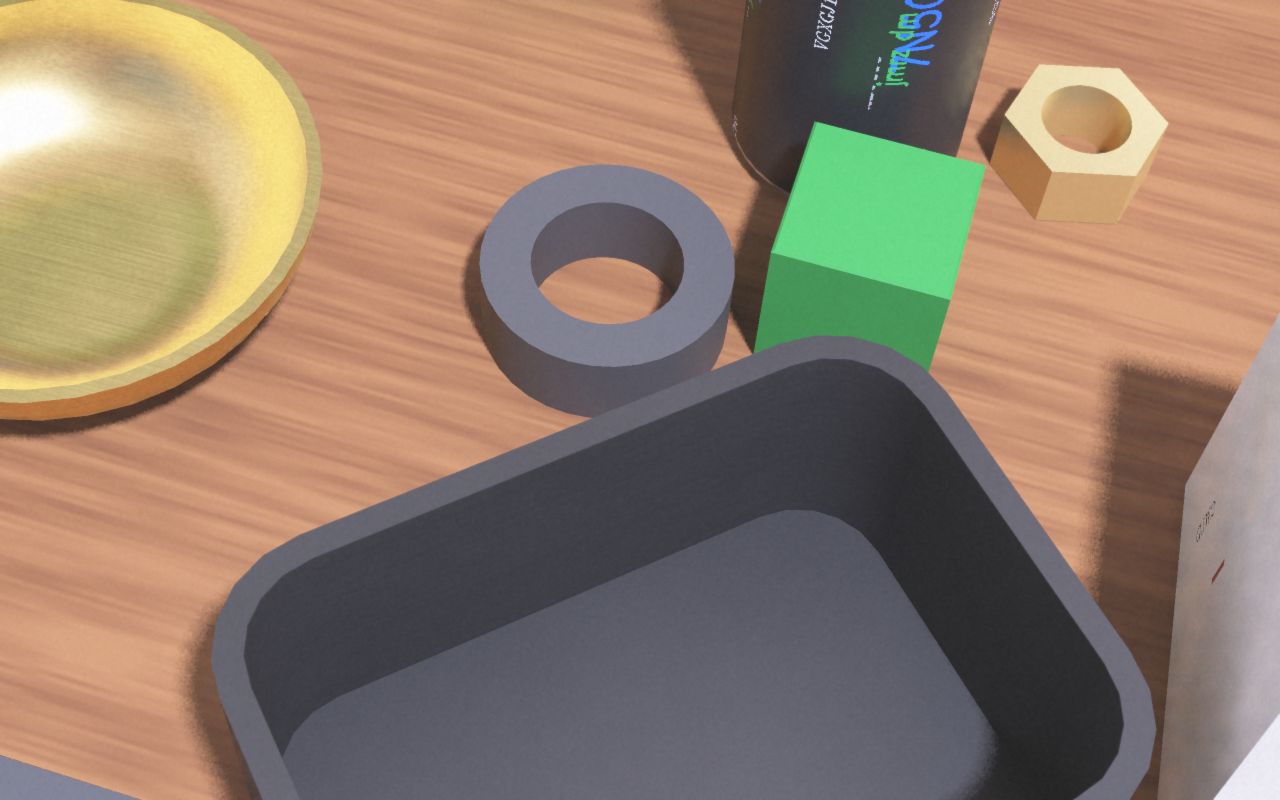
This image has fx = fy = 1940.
How far away does the block at x=869, y=244 sit from the point where this was shot?
around 39 centimeters
how far away is the spot at x=996, y=36 from the camera in this shot
around 47 centimeters
Which has the lower depth value, the spot at x=255, y=756 or the spot at x=89, y=91?
the spot at x=255, y=756
